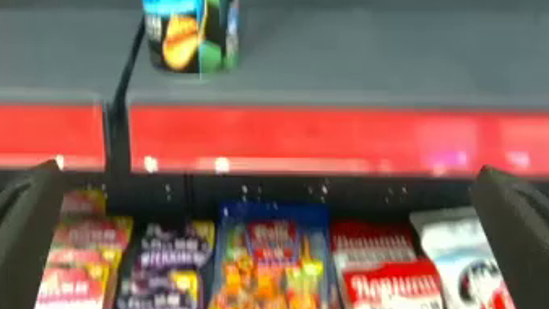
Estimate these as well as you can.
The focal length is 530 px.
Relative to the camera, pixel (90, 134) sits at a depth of 35.1 cm.
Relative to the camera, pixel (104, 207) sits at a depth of 80.6 cm.
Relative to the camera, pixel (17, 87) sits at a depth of 35.8 cm.
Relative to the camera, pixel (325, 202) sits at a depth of 82.1 cm.
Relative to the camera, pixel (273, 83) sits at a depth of 37.2 cm.
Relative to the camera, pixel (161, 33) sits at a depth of 35.7 cm.
